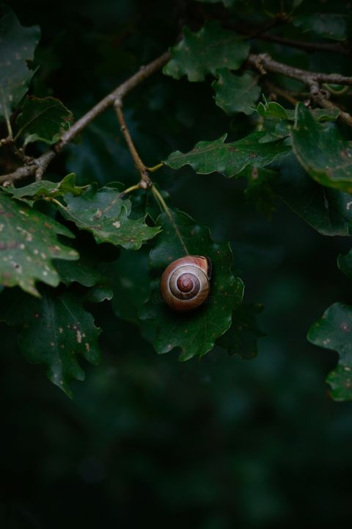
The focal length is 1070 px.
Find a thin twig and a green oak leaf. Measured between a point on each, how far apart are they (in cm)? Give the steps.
Thin twig: pixel (144, 171), depth ~ 39.8 cm
Green oak leaf: pixel (212, 310), depth ~ 37.2 cm
Difference in the image plane ~ 5.6 cm
Depth difference = 39.8 - 37.2 = 2.6 cm
Straight-line distance = sqrt(difference in the image plane**2 + depth difference**2) = sqrt(5.6**2 + 2.6**2) = 6.2 cm
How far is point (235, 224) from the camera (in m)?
0.545
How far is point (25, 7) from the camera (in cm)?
48.0
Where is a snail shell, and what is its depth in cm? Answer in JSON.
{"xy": [186, 282], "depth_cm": 36.4}
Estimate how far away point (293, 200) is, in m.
0.373
